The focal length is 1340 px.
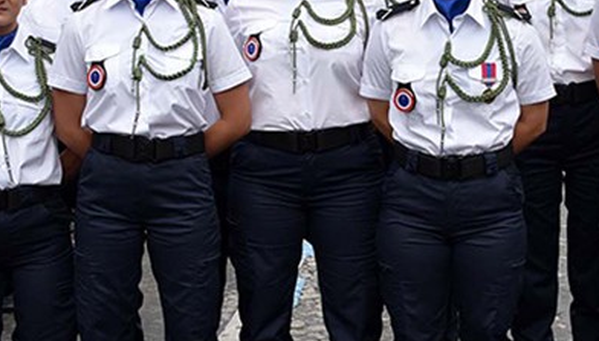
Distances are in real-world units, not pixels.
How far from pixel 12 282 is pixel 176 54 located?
3.59ft

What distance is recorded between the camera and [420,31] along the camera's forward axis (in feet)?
16.0

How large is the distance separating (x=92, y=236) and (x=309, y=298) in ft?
11.3

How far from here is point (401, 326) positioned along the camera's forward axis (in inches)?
194

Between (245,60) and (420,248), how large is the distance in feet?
3.35

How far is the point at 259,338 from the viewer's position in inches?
205

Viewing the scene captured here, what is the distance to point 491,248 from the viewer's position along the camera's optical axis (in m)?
4.79

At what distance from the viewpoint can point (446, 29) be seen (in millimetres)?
4859

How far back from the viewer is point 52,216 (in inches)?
200

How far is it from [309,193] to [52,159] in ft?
3.15

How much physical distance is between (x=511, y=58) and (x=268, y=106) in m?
0.95

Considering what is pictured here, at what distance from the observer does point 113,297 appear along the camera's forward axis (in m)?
4.93

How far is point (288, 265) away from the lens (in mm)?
5179

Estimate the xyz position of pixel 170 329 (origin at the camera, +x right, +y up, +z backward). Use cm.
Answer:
(-47, -59, -500)

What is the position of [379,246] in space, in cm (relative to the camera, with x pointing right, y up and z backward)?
(30, -28, -497)

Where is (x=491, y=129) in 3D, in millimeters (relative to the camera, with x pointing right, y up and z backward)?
(694, 150, -4808)

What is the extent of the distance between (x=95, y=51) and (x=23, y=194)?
0.61 m

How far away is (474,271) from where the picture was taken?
4.81 meters
